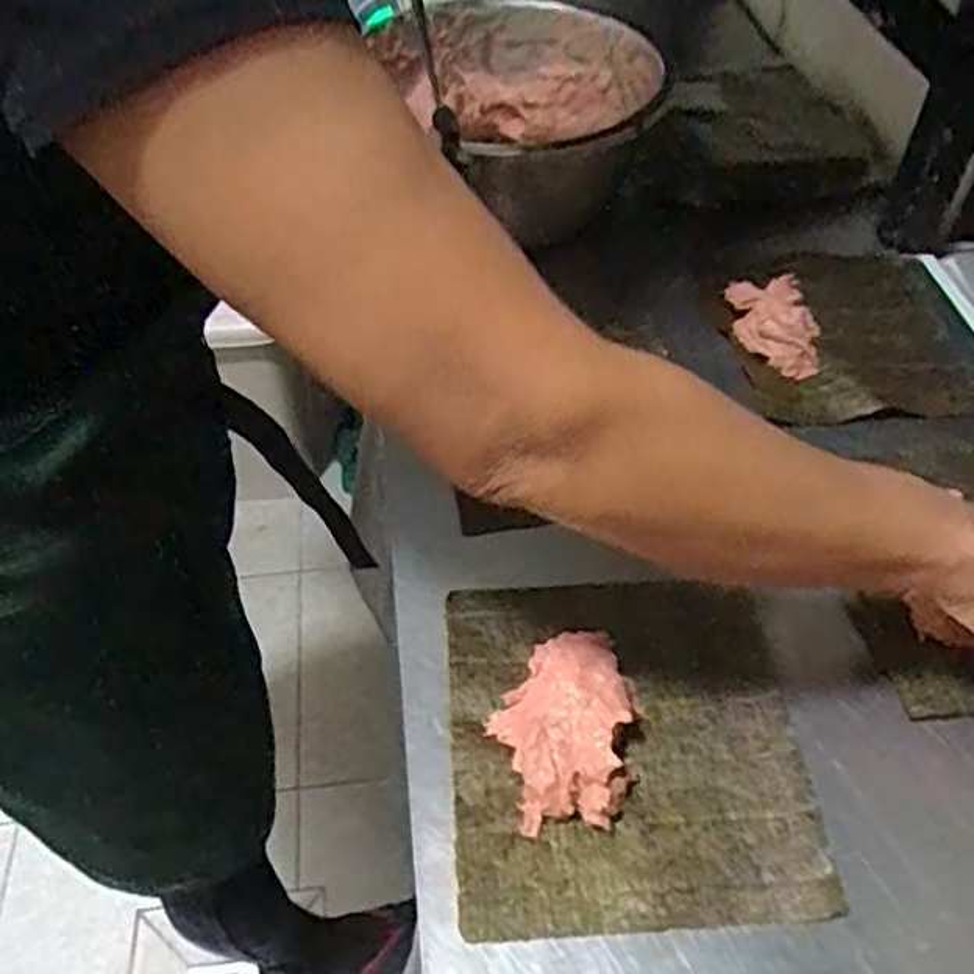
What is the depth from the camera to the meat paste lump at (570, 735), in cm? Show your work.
Edges: (564, 632), (562, 820)
Actual size parallel to the image plane ≈ 10.1 cm
Size in pixels = √((564 − 562)² + (820 − 632)²) = 188 px
Focal length ≈ 900 px
Distance from the camera = focal length × actual size ÷ size in pixels = 900 × 10.1 ÷ 188 = 48.4 cm
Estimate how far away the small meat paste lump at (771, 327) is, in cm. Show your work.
Edges: (790, 273), (791, 379)
Actual size parallel to the image plane ≈ 8.3 cm
Size in pixels = √((791 − 790)² + (379 − 273)²) = 106 px
Distance from the camera = focal length × actual size ÷ size in pixels = 900 × 8.3 ÷ 106 = 70.5 cm
